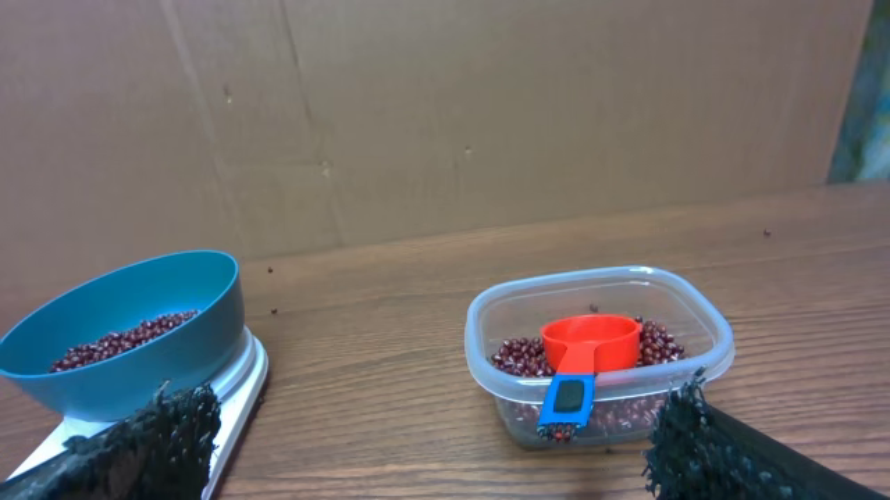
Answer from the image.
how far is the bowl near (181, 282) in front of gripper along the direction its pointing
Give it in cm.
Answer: Around 30.0 centimetres.
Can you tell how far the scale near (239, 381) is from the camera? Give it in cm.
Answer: Around 36.0 centimetres.
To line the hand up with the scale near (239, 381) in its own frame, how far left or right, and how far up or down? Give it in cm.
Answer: Left: 16.3 centimetres, then down: 17.5 centimetres.
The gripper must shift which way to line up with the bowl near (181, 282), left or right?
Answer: Left.
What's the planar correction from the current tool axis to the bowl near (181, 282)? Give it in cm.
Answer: Left: 24.9 centimetres, then down: 13.6 centimetres.
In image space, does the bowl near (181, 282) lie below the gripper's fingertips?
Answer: No.
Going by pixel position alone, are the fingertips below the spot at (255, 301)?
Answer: Yes.
